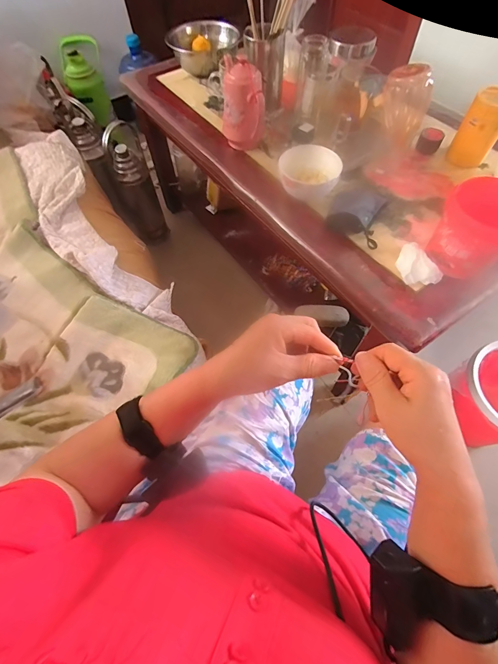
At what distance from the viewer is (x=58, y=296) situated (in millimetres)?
646

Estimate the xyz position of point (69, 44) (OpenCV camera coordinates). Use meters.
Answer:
(-0.725, -1.164, 1.296)

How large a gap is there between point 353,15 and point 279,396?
7.584ft

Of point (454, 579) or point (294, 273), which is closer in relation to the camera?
point (454, 579)

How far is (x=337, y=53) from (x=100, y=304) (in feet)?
3.150

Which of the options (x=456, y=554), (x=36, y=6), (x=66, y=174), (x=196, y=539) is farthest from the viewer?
(x=36, y=6)

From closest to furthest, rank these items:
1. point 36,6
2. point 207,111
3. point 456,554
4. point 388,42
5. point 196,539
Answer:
point 456,554
point 196,539
point 207,111
point 36,6
point 388,42

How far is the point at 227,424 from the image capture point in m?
0.504

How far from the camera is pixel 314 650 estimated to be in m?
0.231

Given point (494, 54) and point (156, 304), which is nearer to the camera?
point (156, 304)

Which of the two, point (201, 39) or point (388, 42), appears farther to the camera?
point (388, 42)

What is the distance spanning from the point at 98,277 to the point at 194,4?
79.09 inches

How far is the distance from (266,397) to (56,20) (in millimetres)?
1748

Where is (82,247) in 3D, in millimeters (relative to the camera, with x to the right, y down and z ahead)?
(-367, -185, 704)

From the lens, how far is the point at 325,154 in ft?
2.324

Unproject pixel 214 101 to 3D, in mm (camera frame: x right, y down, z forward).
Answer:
(-101, -667, 924)

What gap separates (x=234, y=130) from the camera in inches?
29.88

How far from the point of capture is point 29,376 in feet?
1.991

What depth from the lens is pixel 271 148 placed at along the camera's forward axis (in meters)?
0.790

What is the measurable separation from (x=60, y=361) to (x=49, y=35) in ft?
4.969

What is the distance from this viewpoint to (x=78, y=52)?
130.8cm

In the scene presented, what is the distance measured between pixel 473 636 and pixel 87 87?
75.49 inches

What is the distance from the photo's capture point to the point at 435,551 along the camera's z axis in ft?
0.838
